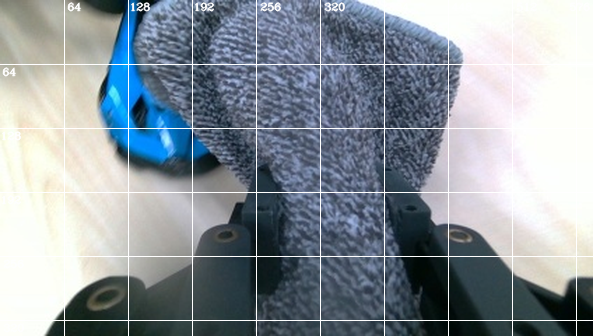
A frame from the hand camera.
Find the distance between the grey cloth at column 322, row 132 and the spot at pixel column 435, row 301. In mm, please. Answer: 47 mm
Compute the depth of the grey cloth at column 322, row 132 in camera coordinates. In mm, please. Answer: 82 mm
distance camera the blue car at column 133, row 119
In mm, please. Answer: 131 mm
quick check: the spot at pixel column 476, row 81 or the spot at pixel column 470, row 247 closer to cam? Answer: the spot at pixel column 470, row 247
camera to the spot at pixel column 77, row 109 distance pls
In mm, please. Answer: 157 mm
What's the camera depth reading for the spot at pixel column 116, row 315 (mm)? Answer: 51 mm
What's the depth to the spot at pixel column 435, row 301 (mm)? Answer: 63 mm
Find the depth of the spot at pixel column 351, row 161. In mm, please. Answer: 80 mm
